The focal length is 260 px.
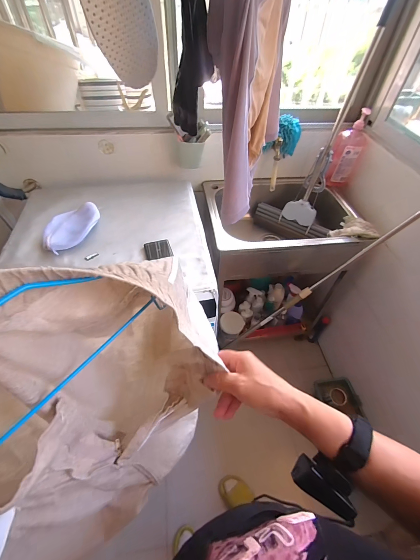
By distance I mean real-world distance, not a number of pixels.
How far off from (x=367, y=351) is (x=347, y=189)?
0.74 meters

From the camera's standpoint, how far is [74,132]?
92.4 centimetres

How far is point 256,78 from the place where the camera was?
0.38m

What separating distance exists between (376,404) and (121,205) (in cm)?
134.8

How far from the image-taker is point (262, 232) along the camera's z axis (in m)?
1.22

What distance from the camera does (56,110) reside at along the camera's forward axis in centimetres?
99.0

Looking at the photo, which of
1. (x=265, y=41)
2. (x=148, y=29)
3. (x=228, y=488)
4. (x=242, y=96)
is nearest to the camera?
(x=242, y=96)

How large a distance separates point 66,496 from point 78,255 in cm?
59.6

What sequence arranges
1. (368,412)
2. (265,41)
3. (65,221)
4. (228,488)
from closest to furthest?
(265,41) → (65,221) → (228,488) → (368,412)

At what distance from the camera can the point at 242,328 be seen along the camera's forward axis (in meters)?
1.33

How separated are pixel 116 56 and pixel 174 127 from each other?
628 millimetres

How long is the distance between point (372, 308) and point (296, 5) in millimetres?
1442

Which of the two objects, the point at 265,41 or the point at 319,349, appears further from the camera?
the point at 319,349

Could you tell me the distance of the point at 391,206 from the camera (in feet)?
3.09

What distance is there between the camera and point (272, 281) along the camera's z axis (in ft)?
4.41

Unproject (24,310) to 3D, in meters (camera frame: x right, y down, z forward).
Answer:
(-0.132, 0.022, 0.183)

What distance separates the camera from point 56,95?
950mm

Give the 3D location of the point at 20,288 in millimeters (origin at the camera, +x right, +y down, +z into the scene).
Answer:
(-123, 6, 167)

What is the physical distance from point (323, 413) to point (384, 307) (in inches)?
36.20

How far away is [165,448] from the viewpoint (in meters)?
0.42

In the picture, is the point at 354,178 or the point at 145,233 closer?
the point at 145,233

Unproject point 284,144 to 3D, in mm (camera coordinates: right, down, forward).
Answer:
(297, -542, 1027)

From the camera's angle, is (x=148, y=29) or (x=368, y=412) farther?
(x=368, y=412)
